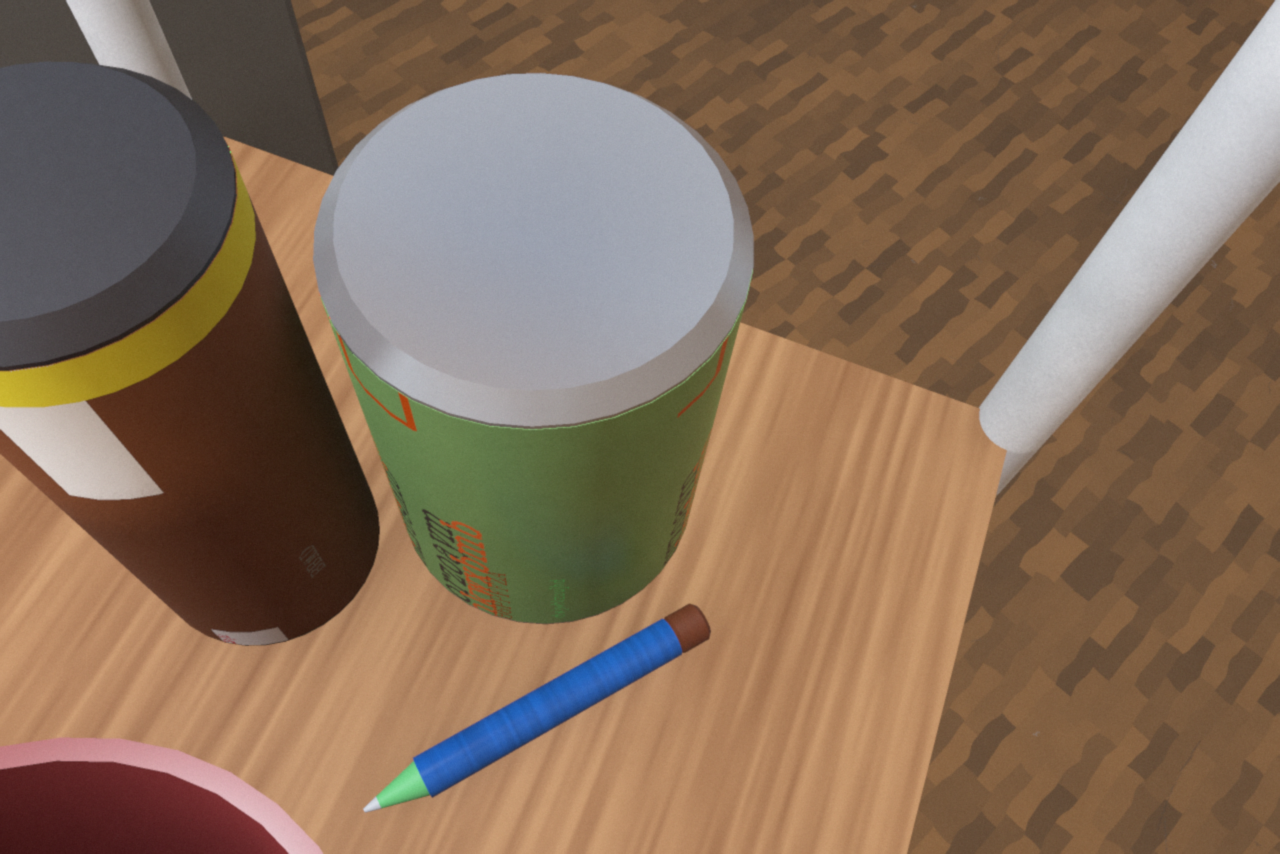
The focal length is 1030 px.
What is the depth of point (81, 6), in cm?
27.2
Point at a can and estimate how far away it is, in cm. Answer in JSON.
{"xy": [537, 331], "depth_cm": 16.1}
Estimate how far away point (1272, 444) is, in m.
0.649
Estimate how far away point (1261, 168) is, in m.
0.182
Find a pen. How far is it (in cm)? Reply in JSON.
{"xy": [546, 707], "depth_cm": 23.3}
